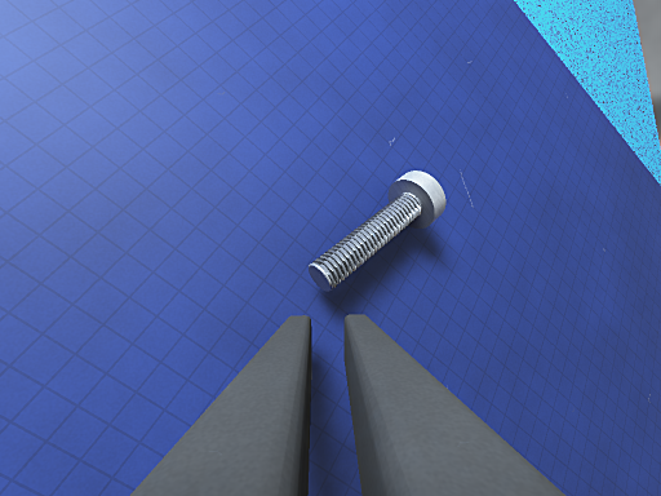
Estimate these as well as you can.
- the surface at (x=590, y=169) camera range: 8.8 inches.
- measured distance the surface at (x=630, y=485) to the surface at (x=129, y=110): 11.5 inches.
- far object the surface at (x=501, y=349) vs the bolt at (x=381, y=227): The surface at (x=501, y=349).
